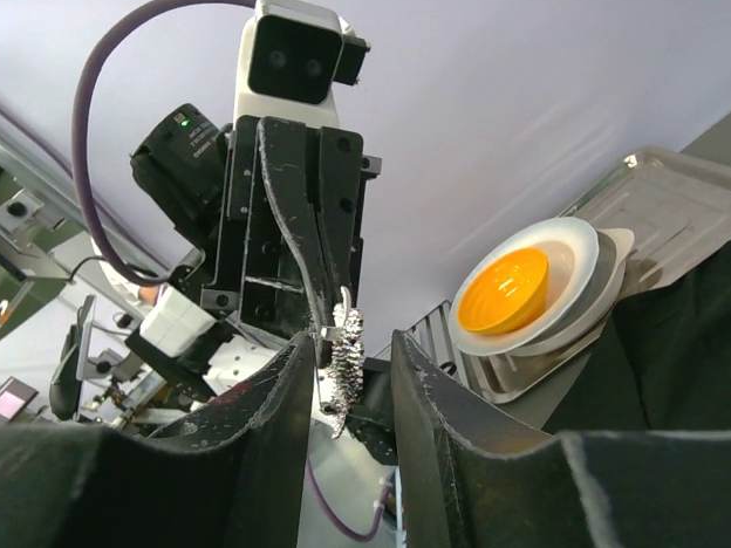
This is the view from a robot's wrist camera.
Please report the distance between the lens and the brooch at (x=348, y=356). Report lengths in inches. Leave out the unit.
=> 6.2
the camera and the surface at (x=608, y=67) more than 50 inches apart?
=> No.
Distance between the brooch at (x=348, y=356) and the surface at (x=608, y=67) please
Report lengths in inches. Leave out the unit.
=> 24.4
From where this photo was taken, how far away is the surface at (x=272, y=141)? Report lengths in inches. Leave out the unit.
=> 8.1
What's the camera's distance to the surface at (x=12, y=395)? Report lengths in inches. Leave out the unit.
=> 117.7
